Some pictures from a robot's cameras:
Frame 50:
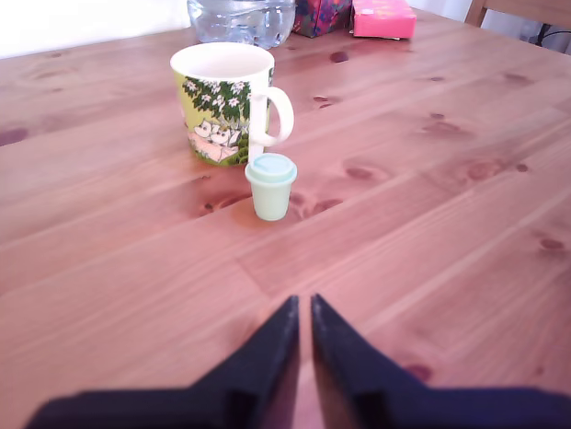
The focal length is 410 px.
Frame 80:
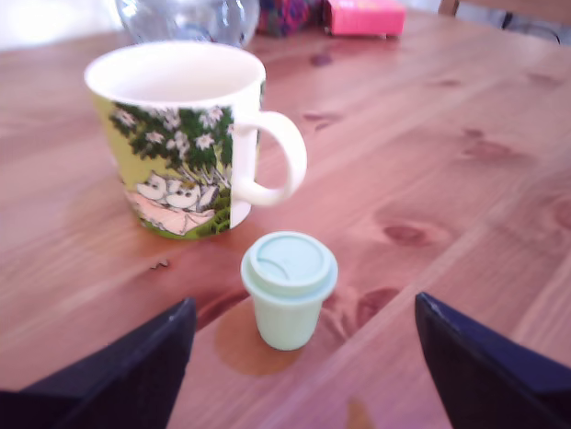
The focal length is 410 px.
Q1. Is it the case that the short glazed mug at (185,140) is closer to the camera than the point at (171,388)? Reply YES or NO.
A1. NO

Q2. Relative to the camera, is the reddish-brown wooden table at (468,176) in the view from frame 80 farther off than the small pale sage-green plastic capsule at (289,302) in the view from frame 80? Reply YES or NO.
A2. YES

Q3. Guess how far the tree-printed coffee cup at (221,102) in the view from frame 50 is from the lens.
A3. approx. 32.1 centimeters

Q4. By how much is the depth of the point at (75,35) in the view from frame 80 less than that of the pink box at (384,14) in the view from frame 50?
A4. 14.2 centimeters

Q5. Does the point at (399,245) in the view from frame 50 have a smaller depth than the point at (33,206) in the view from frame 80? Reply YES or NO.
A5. NO

